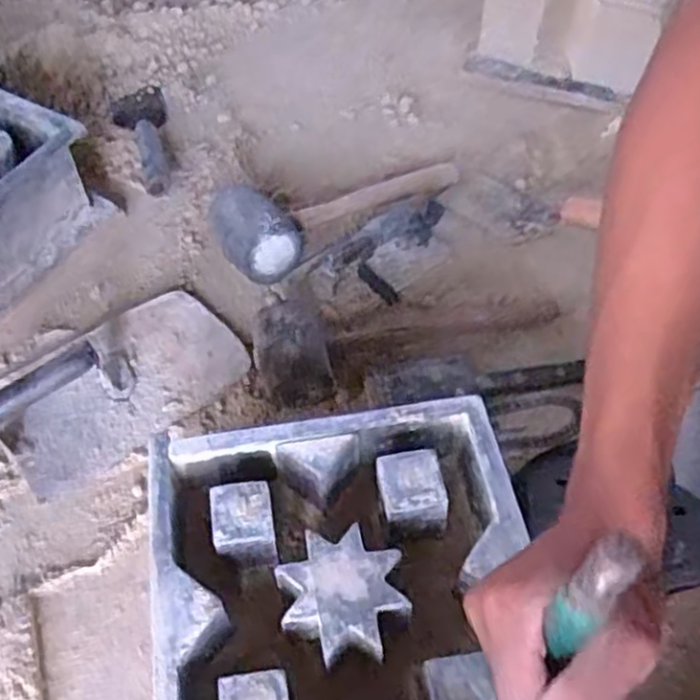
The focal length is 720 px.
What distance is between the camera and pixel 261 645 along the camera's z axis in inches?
19.26

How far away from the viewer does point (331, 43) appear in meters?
1.008

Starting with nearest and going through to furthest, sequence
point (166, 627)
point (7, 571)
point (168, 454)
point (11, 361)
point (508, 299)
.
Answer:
point (166, 627)
point (168, 454)
point (7, 571)
point (11, 361)
point (508, 299)

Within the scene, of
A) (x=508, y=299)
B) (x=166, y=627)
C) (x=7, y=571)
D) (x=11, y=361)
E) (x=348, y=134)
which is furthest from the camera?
(x=348, y=134)

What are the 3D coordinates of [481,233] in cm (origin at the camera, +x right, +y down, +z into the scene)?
(13.9, -12.7, 81.3)

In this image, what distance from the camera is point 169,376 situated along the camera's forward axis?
0.657 metres

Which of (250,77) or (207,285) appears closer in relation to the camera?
(207,285)

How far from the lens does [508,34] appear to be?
3.038ft

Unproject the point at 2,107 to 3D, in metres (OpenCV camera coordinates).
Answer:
(-0.362, -0.252, 0.715)

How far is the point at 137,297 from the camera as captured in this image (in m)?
0.722

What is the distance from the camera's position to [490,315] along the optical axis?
73.6cm

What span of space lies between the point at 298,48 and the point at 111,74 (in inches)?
10.20

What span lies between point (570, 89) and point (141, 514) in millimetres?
725

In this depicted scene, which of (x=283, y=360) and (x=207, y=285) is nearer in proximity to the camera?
(x=283, y=360)

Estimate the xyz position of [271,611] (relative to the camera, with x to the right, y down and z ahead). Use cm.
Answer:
(-5.5, 18.1, 49.3)

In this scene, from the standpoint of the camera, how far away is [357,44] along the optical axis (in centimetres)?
100.8

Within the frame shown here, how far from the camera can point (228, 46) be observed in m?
0.993

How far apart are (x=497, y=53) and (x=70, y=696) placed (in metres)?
0.852

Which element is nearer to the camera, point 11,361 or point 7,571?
point 7,571

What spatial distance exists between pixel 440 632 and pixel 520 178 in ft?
1.824

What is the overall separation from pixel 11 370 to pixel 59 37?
0.497 metres

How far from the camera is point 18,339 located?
0.678 m
